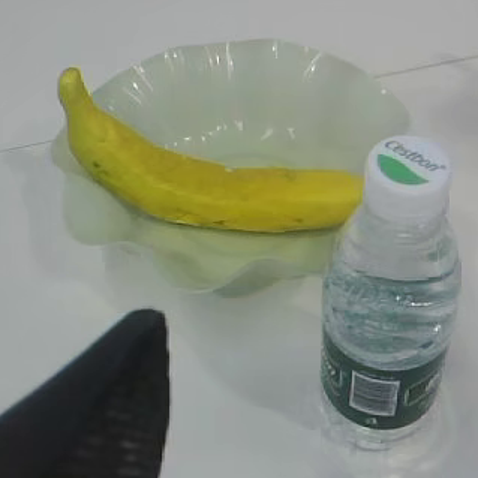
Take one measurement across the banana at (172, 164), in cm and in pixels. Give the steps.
Actual span ≈ 16.8 cm
Edges: (67, 124), (332, 225)
Apparent span = √((332 − 67)² + (225 − 124)²) = 284 px
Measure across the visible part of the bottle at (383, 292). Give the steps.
Actual span ≈ 5.6 cm
Edges: (324, 291), (457, 294)
Apparent span = √((457 − 324)² + (294 − 291)²) = 133 px
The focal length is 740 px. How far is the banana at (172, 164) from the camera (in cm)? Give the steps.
Depth = focal length × actual span ÷ apparent span = 740 × 16.8 ÷ 284 = 43.8 cm
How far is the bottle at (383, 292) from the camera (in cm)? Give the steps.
Depth = focal length × actual span ÷ apparent span = 740 × 5.6 ÷ 133 = 31.2 cm
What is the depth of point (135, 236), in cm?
45.1
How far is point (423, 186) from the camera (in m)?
0.257
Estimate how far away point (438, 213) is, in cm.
27.1
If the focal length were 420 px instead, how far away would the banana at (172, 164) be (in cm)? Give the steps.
Depth = focal length × actual span ÷ apparent span = 420 × 16.8 ÷ 284 = 24.8 cm
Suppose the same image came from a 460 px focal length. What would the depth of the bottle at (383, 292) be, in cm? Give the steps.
Depth = focal length × actual span ÷ apparent span = 460 × 5.6 ÷ 133 = 19.4 cm
